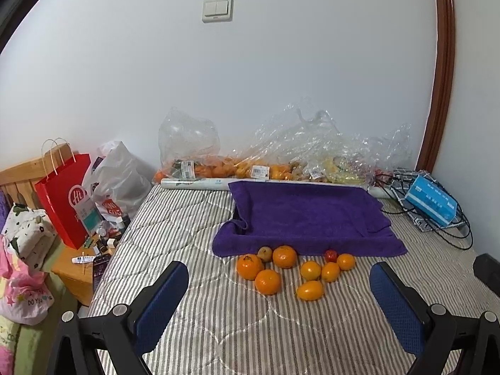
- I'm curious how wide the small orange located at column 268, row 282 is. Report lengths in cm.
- 4.1cm.
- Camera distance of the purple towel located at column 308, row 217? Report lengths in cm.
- 49.4cm.
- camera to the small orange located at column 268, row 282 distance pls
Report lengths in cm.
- 31.4cm.
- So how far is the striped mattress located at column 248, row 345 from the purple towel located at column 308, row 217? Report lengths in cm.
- 31.2cm.
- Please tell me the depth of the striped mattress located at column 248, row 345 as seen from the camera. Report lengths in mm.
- 250mm.
